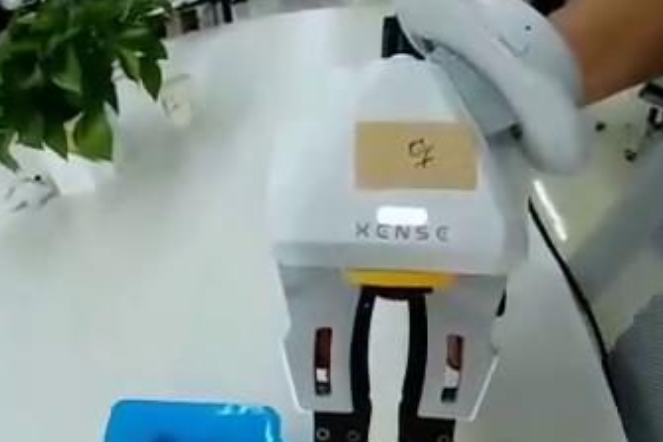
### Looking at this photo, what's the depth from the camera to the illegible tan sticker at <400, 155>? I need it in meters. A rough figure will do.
The depth is 0.08 m.

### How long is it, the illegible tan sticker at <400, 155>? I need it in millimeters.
Roughly 26 mm.

